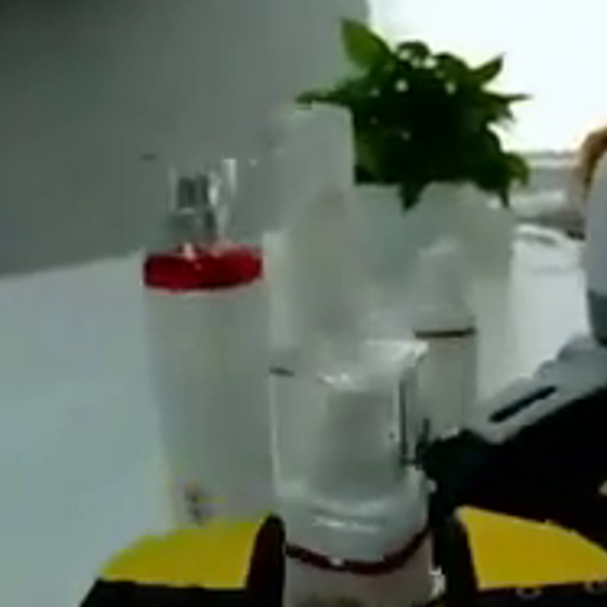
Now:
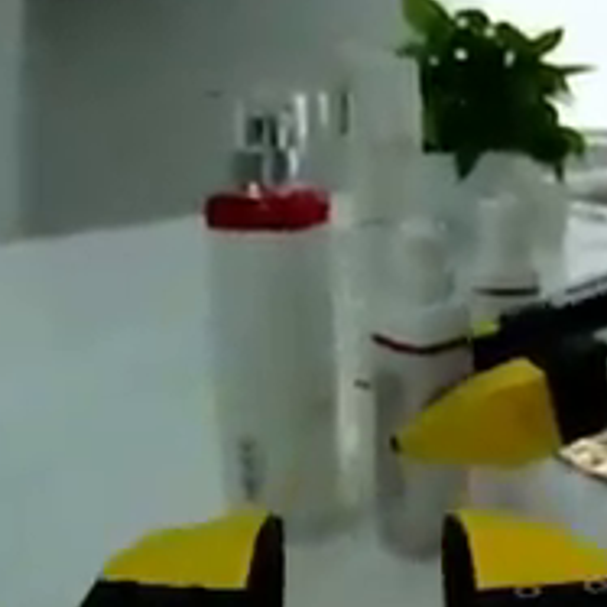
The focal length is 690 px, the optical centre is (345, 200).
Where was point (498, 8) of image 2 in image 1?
[438, 38]
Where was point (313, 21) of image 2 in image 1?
[257, 52]
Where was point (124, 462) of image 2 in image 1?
[80, 509]
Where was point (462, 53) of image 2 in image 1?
[403, 85]
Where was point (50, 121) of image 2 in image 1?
out of view
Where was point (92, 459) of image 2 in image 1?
[48, 507]
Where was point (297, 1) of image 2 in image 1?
[241, 33]
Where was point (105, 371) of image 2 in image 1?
[58, 418]
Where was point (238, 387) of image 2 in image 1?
[181, 439]
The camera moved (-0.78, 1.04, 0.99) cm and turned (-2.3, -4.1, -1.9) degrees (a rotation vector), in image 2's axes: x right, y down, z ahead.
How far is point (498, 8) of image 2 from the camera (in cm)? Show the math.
In image 1: (438, 38)
Lens distortion: too large to triangulate
Depth ≈ 240.2 cm
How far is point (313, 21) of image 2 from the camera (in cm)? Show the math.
In image 1: (257, 52)
Lens distortion: small
Without the rotation = (257, 52) rotated by (2.3, 4.1, 1.9) degrees = (312, 22)
Disparity in x = 312 - 313 = -1 px, too small to triangulate
Depth ≈ 273.3 cm
